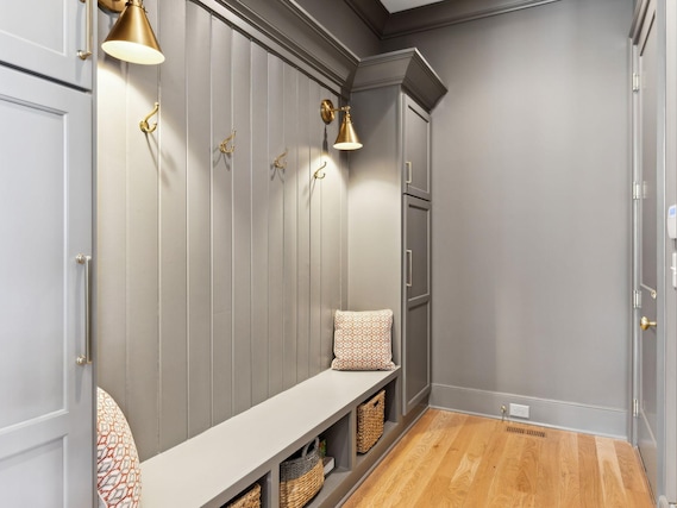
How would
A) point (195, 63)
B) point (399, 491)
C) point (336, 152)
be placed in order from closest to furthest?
point (195, 63) → point (399, 491) → point (336, 152)

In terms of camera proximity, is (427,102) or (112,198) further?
(427,102)

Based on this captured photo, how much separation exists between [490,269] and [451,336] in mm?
557

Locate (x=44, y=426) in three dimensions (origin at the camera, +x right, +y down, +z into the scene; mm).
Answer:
(-610, 358, 984)

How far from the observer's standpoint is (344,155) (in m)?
3.01

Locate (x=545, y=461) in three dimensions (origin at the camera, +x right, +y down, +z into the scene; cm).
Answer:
(116, 116, 255)

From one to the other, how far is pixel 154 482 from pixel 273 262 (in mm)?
1080

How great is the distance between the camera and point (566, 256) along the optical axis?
2986mm

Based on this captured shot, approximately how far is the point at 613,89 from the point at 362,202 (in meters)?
1.72

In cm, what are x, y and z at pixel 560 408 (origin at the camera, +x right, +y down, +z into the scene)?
(147, 102, 300)

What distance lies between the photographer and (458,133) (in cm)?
329

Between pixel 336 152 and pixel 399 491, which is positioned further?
pixel 336 152

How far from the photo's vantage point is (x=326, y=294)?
2782mm

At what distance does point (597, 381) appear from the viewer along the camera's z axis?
291 centimetres

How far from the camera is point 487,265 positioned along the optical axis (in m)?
3.21

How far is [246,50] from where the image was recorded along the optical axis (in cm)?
212

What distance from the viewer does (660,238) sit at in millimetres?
1845

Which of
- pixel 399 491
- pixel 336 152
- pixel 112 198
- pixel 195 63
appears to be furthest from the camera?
pixel 336 152

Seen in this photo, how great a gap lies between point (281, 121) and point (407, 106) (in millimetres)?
965

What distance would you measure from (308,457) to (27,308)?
1.34 metres

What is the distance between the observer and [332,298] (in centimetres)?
285

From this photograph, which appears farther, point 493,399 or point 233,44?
point 493,399

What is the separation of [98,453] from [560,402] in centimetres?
279
